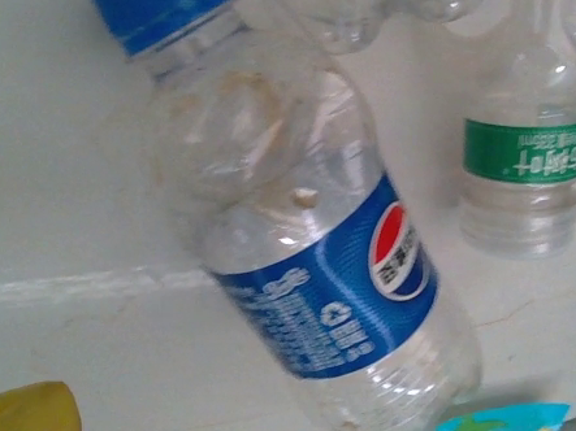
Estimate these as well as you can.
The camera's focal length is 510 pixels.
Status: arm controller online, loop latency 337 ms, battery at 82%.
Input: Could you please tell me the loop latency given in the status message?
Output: 337 ms
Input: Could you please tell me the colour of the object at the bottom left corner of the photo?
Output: Dark yellow
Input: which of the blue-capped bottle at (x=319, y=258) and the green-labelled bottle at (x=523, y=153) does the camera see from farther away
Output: The green-labelled bottle
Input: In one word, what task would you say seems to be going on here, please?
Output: Sorting
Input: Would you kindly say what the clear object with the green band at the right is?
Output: It is a clear plastic bottle with a green label.
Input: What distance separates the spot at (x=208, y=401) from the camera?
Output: 18.8 cm
